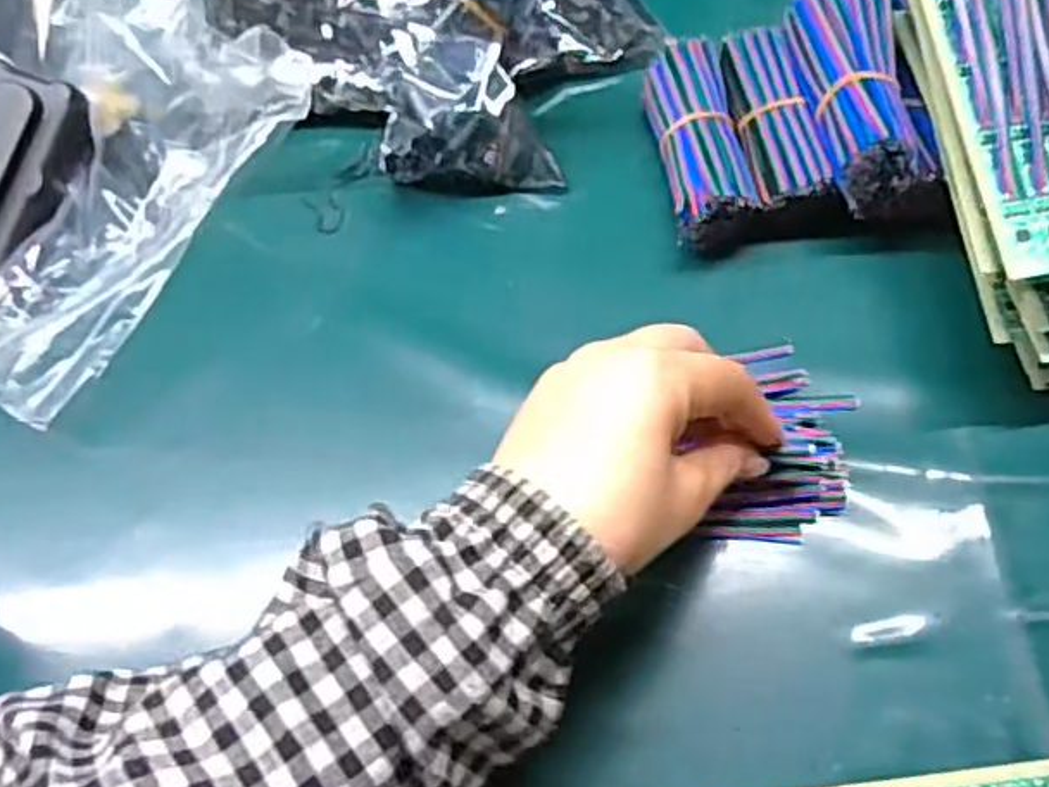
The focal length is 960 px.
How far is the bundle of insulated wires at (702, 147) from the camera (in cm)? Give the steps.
Endpoints: (668, 42), (731, 250)
Physical span ~ 10.3 cm
Span in pixels = sqrt((731 - 668)**2 + (250 - 42)**2) = 217 px
Depth = focal length * physical span / span in pixels = 960 * 10.3 / 217 = 45.6 cm
